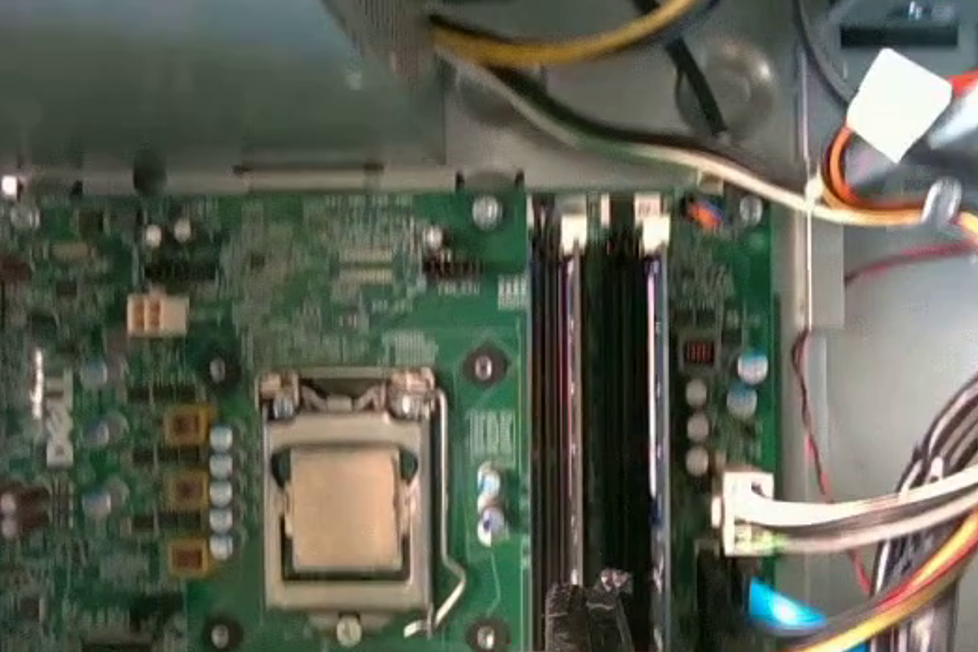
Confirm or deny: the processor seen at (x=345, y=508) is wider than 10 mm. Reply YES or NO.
YES
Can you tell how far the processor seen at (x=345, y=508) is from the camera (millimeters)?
202
